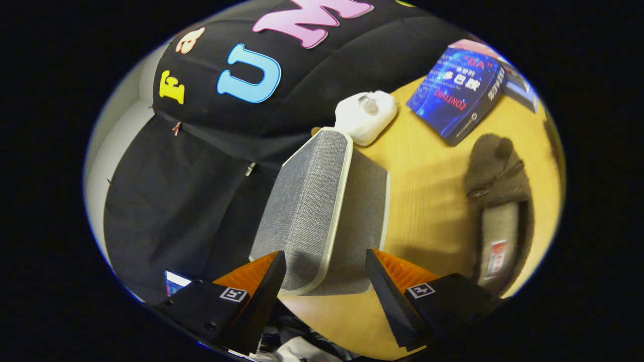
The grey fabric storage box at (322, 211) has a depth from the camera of 18.5 cm.
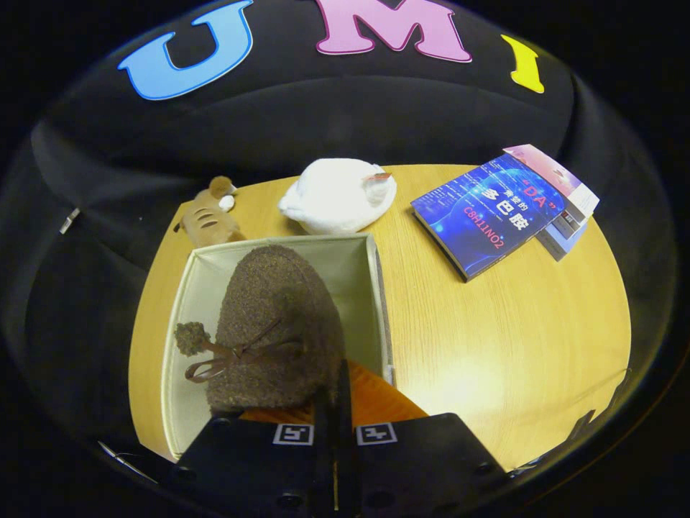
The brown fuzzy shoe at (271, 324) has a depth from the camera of 12.1 cm.
